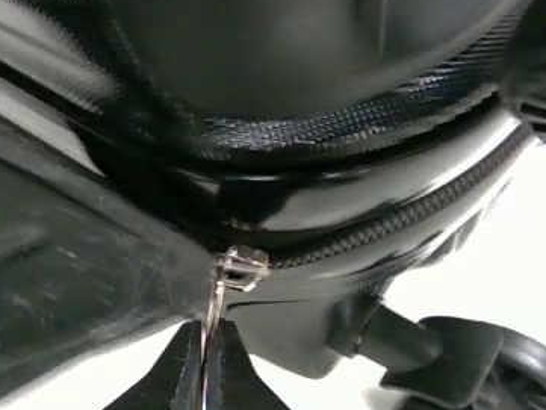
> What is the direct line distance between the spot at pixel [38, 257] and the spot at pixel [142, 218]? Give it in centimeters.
1.9 cm
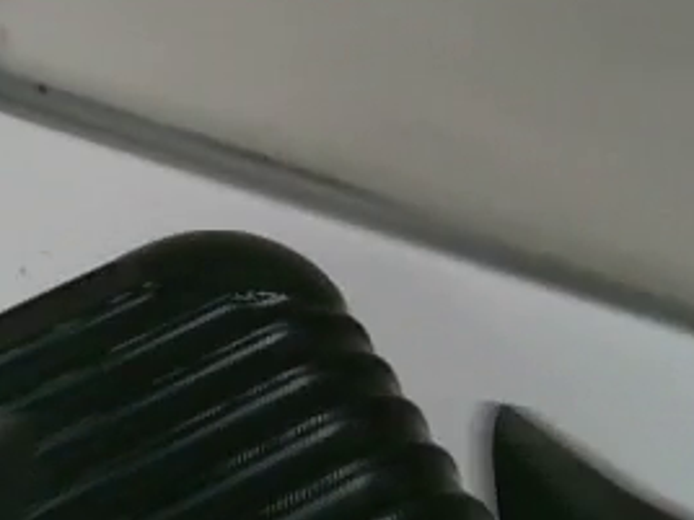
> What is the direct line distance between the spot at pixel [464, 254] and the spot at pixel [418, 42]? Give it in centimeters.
13.1 cm
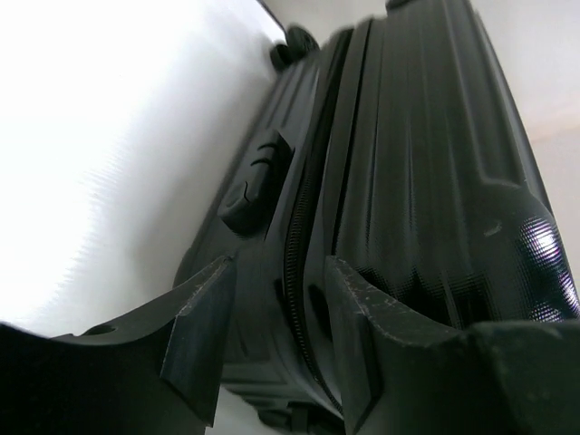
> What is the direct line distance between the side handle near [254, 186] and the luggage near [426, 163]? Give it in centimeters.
9.3 cm
